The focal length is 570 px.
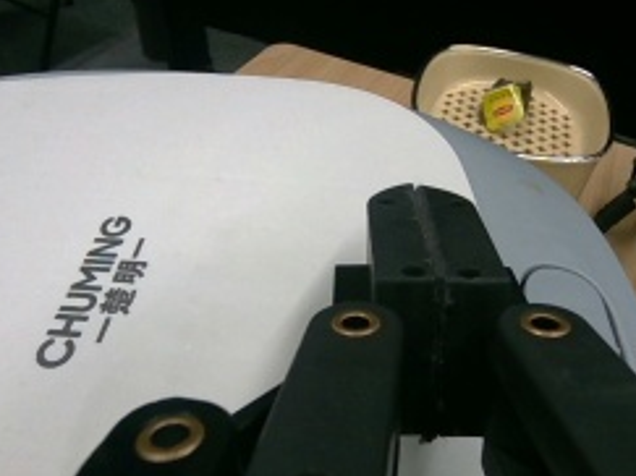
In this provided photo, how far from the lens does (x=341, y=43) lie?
1.484m

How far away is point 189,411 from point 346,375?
0.69 inches

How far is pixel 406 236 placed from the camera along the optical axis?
0.096 meters

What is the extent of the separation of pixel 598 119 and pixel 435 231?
37.0 cm

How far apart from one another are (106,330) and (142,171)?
0.174ft

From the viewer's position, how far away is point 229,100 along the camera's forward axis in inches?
6.61

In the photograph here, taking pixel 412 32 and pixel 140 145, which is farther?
pixel 412 32

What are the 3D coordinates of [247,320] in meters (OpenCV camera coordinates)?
(-0.012, 0.015, 0.103)

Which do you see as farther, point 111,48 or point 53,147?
point 111,48

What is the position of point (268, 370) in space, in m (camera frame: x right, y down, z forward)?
(-0.008, 0.022, 0.096)

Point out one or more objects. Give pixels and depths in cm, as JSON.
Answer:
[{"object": "container", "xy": [574, 160], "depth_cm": 35.4}, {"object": "lid", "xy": [87, 236], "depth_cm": 11.5}]

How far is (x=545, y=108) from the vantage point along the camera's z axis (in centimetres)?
43.8

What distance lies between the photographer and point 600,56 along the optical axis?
1.085m

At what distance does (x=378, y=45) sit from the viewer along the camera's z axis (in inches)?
55.75

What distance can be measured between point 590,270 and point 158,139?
112 mm

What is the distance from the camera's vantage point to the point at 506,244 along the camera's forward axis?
0.126 metres

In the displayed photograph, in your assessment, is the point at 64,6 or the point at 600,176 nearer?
the point at 600,176

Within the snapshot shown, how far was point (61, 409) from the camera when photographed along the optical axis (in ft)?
0.298
